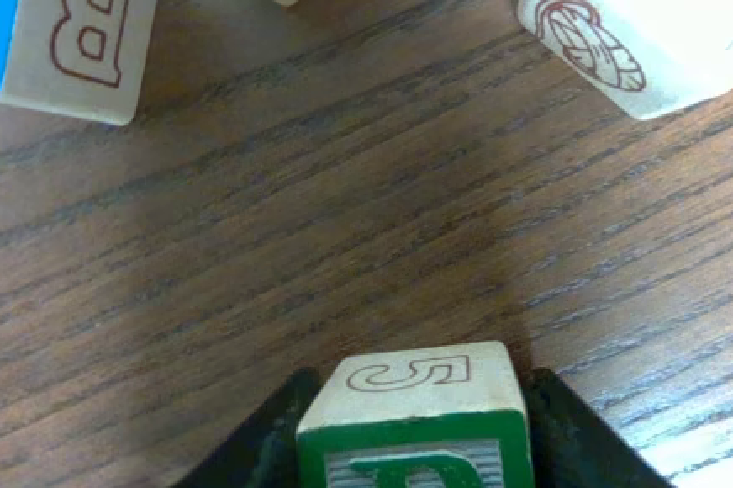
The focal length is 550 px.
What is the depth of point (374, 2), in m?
0.098
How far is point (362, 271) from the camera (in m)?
0.099
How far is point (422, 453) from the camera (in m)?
0.068
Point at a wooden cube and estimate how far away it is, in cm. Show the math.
Location: (412, 424)
Opposite edges: (297, 429), (526, 423)
Size in pixels = sqrt((526 - 297)^2 + (429 - 423)^2) = 229 px
Physical size ≈ 2.9 cm
Distance = focal length * physical size / size in pixels = 550 * 2.9 / 229 = 7.0 cm
